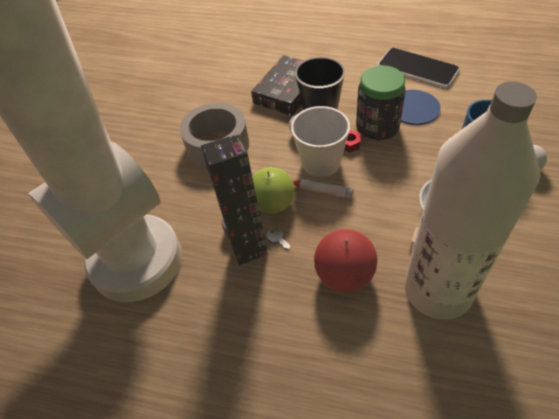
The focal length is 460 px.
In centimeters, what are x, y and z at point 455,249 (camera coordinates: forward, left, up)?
(44.2, -17.2, -3.9)

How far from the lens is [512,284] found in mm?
579

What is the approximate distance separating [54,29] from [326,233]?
42.6 centimetres

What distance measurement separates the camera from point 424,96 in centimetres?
80.7

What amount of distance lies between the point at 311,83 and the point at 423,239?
0.410 meters

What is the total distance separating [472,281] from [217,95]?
57.3 centimetres

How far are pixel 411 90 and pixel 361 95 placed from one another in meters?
0.166

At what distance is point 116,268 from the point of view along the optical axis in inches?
23.35

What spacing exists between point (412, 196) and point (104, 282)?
442 mm

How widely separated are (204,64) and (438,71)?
17.77 inches

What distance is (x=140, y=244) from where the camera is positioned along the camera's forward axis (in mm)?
580

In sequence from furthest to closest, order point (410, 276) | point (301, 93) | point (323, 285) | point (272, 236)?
1. point (301, 93)
2. point (272, 236)
3. point (323, 285)
4. point (410, 276)

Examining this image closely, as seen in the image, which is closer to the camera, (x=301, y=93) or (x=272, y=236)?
(x=272, y=236)

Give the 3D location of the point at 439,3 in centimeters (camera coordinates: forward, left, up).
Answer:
(99.6, -35.3, 45.4)

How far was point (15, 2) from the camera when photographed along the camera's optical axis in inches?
11.20

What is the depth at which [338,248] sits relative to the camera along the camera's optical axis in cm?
55.0

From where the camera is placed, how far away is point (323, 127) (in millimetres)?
720

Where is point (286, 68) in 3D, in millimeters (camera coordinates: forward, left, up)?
(848, -13, 259)

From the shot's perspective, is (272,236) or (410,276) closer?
(410,276)

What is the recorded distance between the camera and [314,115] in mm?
706

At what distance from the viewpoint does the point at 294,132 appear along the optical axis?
685 millimetres

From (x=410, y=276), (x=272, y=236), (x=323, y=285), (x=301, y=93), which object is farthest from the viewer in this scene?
(x=301, y=93)
